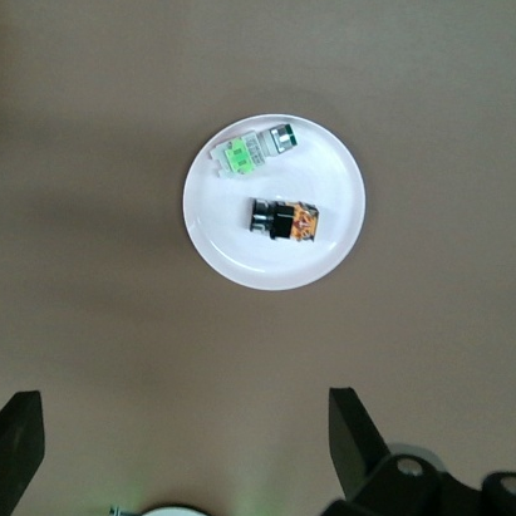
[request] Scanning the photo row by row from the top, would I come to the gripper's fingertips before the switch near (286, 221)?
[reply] no
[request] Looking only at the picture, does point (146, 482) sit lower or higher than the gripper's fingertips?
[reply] lower
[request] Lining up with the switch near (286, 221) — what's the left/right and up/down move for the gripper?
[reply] 3.3 inches to the right, 0.9 inches up
